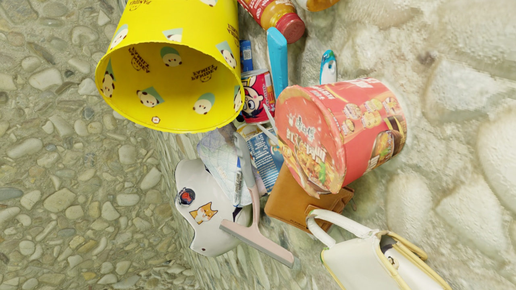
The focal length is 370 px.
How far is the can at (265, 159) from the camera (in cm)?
69.2
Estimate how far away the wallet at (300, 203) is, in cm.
55.5
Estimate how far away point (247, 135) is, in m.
0.75
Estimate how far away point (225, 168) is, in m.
0.82
